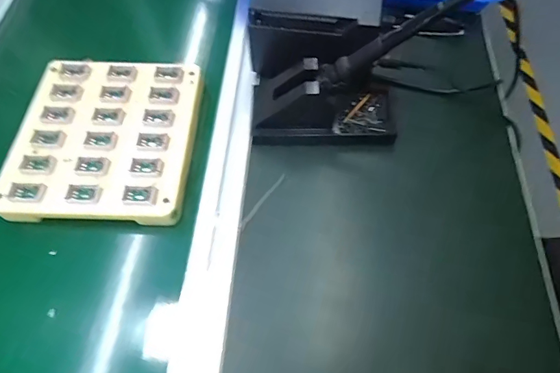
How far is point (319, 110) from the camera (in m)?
0.383
